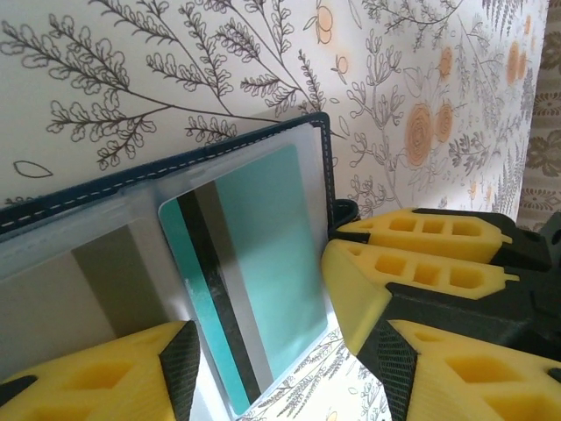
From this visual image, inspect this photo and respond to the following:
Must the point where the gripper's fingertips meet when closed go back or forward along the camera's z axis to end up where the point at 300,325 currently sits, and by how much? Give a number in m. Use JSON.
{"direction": "forward", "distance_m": 0.042}

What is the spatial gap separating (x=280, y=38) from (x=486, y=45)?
0.241 metres

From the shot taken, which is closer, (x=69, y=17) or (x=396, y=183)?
(x=69, y=17)

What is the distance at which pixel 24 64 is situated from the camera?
71mm

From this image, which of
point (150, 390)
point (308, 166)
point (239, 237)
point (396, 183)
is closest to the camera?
point (150, 390)

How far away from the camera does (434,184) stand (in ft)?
0.799

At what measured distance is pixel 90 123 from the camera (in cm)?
8.2

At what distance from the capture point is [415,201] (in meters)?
0.224

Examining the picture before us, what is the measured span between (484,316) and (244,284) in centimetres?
7.0

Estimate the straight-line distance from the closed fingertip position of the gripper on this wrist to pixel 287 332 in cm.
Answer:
4.0

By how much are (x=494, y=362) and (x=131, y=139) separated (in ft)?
0.322

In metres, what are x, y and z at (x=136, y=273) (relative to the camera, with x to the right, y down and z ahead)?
(-0.037, 0.016, 0.087)

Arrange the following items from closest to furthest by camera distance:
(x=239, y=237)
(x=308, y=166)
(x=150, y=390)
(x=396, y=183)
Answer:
(x=150, y=390)
(x=239, y=237)
(x=308, y=166)
(x=396, y=183)

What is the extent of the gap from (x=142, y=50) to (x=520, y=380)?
0.110 meters

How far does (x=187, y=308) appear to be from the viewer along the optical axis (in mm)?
98

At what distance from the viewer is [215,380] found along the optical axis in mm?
109

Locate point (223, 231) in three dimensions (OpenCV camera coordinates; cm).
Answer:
(-1.8, 0.6, 10.3)

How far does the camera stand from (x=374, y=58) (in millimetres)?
163

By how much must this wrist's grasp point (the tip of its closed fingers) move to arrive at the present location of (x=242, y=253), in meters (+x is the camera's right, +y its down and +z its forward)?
(-0.015, -0.021, 0.015)

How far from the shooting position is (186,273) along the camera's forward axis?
0.096m

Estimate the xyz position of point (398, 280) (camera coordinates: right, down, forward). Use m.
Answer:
(0.037, 0.022, 0.110)

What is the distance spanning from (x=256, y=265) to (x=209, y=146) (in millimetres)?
42

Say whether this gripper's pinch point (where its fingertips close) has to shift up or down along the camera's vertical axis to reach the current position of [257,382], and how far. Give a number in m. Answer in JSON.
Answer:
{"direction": "down", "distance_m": 0.028}

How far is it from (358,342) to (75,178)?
102 millimetres

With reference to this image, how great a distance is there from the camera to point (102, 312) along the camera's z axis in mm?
83

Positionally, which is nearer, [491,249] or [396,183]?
[491,249]
